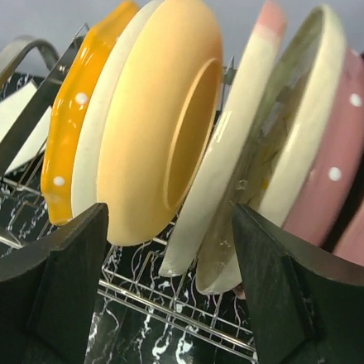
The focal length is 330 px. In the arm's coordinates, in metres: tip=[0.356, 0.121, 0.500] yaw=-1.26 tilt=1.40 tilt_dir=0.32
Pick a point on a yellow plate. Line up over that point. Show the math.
Yellow plate: at (153, 124)
Going straight down, the gripper lands at: (173, 227)
Offset right in the picture ≈ -0.008 m
Offset up in the picture ≈ 0.052 m
Picture right, in the arm's axes = (cos(yaw), sin(yaw)) = (cos(-1.26), sin(-1.26)) = (0.306, -0.952)
Picture up, in the arm's axes = (-sin(yaw), cos(yaw)) = (0.952, 0.306)
Move = offset right × picture right + offset up × picture up = -0.008 × (0.306, -0.952) + 0.052 × (0.952, 0.306) = (0.047, 0.024) m
Target = tip + move = (0.356, 0.121) + (0.047, 0.024) = (0.403, 0.145) m
Distance to move = √(0.047² + 0.024²) = 0.053 m
Lined up before moving (within 0.02 m)? 0.053 ≥ 0.02, so no
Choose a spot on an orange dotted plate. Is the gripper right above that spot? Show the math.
Orange dotted plate: at (74, 107)
Going straight down, the gripper lands at: (173, 227)
Offset right in the picture ≈ -0.054 m
Offset up in the picture ≈ 0.067 m
Picture right, in the arm's axes = (cos(yaw), sin(yaw)) = (cos(-1.26), sin(-1.26)) = (0.306, -0.952)
Picture up, in the arm's axes = (-sin(yaw), cos(yaw)) = (0.952, 0.306)
Move = offset right × picture right + offset up × picture up = -0.054 × (0.306, -0.952) + 0.067 × (0.952, 0.306) = (0.047, 0.072) m
Target = tip + move = (0.356, 0.121) + (0.047, 0.072) = (0.403, 0.193) m
Distance to move = √(0.047² + 0.072²) = 0.086 m
Lined up (within 0.02 m)? 0.086 ≥ 0.02, so no
